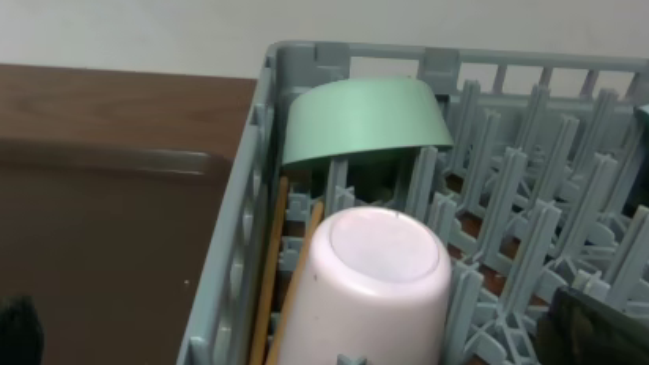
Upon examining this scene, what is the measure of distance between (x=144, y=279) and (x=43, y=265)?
71mm

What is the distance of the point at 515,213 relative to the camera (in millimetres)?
407

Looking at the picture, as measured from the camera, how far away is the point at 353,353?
7.95 inches

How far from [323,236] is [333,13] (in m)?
0.414

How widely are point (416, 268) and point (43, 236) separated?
27.8cm

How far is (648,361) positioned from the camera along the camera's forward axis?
73 mm

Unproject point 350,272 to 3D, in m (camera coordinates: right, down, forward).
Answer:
(0.009, 0.034, 0.198)

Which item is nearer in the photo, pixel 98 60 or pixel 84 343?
pixel 84 343

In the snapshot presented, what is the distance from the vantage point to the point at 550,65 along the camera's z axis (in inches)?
17.90

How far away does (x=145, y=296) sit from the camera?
314 mm

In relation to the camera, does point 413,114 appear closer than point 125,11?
Yes

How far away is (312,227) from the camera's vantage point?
349mm

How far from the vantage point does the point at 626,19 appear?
1.857 ft

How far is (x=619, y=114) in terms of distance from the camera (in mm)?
455

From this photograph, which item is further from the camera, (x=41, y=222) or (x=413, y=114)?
(x=41, y=222)

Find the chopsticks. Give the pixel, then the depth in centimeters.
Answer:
(267, 293), 30.2 centimeters

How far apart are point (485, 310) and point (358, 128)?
0.129 metres

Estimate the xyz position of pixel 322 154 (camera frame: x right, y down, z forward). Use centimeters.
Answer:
(-0.2, -1.7, 30.8)
